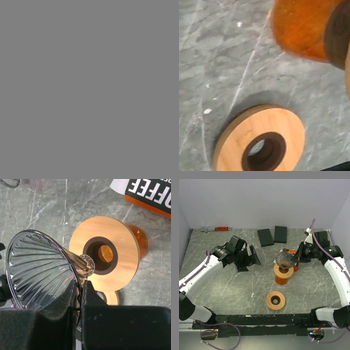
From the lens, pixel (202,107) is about 354 mm away.
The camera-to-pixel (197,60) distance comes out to 333 mm.
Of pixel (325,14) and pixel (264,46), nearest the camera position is pixel (325,14).
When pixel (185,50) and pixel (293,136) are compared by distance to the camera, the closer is pixel (185,50).
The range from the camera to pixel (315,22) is 311 mm.
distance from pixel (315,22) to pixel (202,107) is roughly 142 mm
